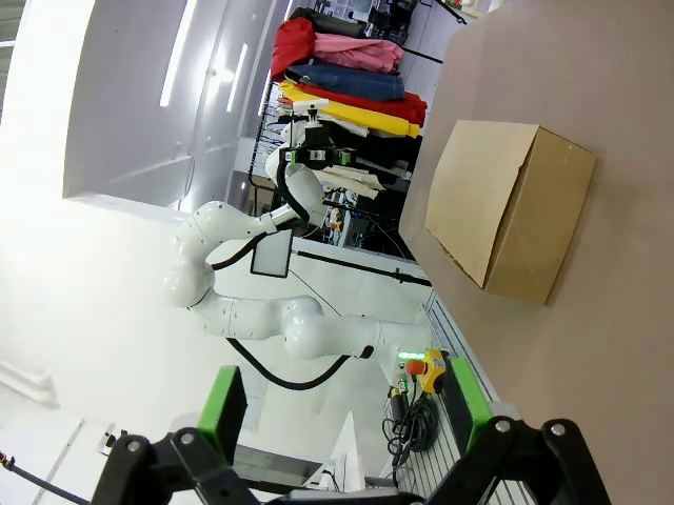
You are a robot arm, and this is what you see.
- Answer this for the image: the surface at x=171, y=164 closer to the camera than the surface at x=95, y=251?
- no
- What's the straight distance from the surface at x=95, y=251 over to the surface at x=171, y=164 in m?
- 1.91 meters
- How distant is the surface at x=363, y=28 from the surface at x=570, y=218 in m?
- 2.02 meters
- Estimate, in the real 3D scene, the distance from the surface at x=613, y=217 to the surface at x=587, y=392. In m, please.
- 0.17 meters
- What's the distance from my viewpoint to the surface at x=570, y=218 in m?
- 0.36 meters
